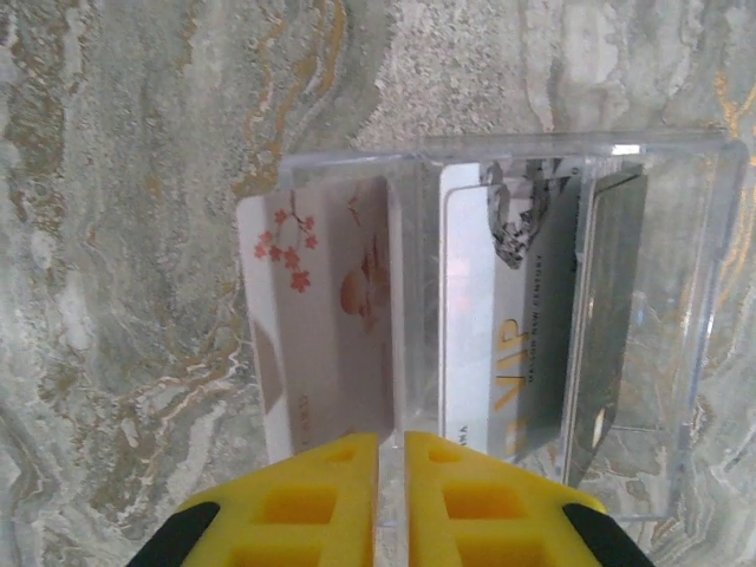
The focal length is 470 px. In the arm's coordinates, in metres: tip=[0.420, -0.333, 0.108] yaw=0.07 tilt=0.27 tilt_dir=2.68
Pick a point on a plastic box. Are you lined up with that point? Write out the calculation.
Plastic box: at (676, 235)
Where the gripper would land: (443, 309)
Gap right in the image ≈ 0.074 m
Gap up in the image ≈ 0.030 m
Image right, in the arm's axes = (cos(yaw), sin(yaw)) = (cos(0.07), sin(0.07)) = (0.998, 0.070)
Image up, in the arm's axes = (-sin(yaw), cos(yaw)) = (-0.070, 0.998)
Move = gap right * image right + gap up * image up = 0.074 * (0.998, 0.070) + 0.030 * (-0.070, 0.998) = (0.072, 0.035) m
New position = tip + move = (0.420, -0.333) + (0.072, 0.035) = (0.492, -0.298) m
Length of the move = sqrt(0.072^2 + 0.035^2) = 0.080 m
Lined up (within 0.02 m)? 0.080 >= 0.02, so no
